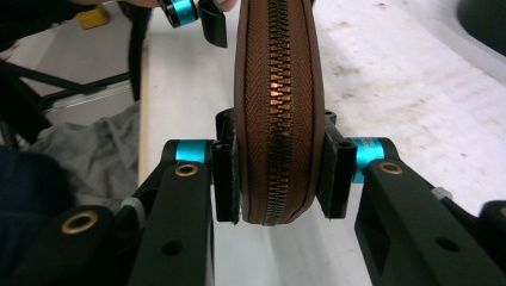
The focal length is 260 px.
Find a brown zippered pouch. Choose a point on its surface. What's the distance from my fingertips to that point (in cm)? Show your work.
Where the fingertips would meet: pixel (273, 157), depth ≈ 11.2 cm
Brown zippered pouch: pixel (278, 88), depth ≈ 8.4 cm
Forward = object depth - fingertip depth = 8.4 - 11.2 = -2.8 cm
Right of the fingertips ≈ 0.0 cm
Down from the fingertips ≈ -2.4 cm
Straight-line distance = sqrt(forward^2 + right^2 + down^2) = sqrt((-2.8)^2 + 0.0^2 + (-2.4)^2) = 3.7 cm
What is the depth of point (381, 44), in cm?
23.2
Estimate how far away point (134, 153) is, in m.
0.31
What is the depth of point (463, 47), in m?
0.21
